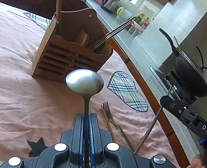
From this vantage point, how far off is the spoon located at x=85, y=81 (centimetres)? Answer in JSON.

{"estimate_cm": 13.1}

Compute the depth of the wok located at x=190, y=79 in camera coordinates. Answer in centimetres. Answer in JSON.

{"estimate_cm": 78.1}

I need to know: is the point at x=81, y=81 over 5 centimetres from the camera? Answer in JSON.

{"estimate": true}

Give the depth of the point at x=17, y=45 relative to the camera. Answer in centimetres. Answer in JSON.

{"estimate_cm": 38.0}

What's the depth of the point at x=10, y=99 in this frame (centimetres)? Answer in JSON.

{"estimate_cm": 25.4}

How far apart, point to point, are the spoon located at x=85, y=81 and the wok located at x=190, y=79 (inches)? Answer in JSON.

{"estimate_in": 32.9}

